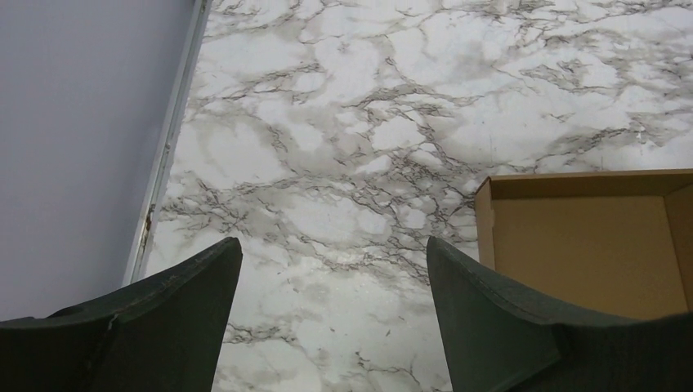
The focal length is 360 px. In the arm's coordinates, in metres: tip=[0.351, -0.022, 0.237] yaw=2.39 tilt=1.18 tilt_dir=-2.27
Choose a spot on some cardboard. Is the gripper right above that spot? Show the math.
Cardboard: pixel (585, 233)
Spot straight below the gripper: (368, 283)
Offset right in the picture ≈ 0.214 m
Offset up in the picture ≈ 0.044 m
Picture right, in the arm's axes = (cos(yaw), sin(yaw)) = (cos(2.39), sin(2.39)) = (-0.731, 0.683)
Picture up, in the arm's axes = (-sin(yaw), cos(yaw)) = (-0.683, -0.731)
Move = offset right × picture right + offset up × picture up = 0.214 × (-0.731, 0.683) + 0.044 × (-0.683, -0.731) = (-0.186, 0.114) m
Goal = tip + move = (0.351, -0.022) + (-0.186, 0.114) = (0.165, 0.092) m
Distance to move = √((-0.186)² + 0.114²) = 0.218 m
Lined up (within 0.02 m)? 0.218 ≥ 0.02, so no
